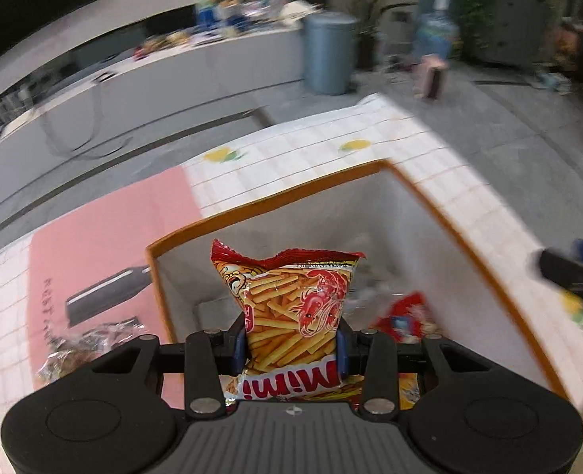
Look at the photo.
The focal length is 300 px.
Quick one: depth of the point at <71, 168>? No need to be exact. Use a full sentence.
The camera sees the point at <71, 168> at a depth of 43 inches.

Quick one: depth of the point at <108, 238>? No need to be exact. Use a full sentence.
The camera sees the point at <108, 238> at a depth of 13 inches.

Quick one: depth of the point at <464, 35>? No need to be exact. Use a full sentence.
The camera sees the point at <464, 35> at a depth of 64 inches.

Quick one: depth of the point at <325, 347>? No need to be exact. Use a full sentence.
The camera sees the point at <325, 347> at a depth of 4 inches.

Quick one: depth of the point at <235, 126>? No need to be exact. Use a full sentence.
The camera sees the point at <235, 126> at a depth of 46 inches.

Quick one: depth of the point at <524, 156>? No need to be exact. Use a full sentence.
The camera sees the point at <524, 156> at a depth of 43 inches.

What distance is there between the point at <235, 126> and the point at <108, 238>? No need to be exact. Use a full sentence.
A straight line from the point at <235, 126> to the point at <108, 238> would be 38 inches long.

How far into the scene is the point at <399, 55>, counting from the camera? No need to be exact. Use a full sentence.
From the lens, the point at <399, 55> is about 66 inches away.

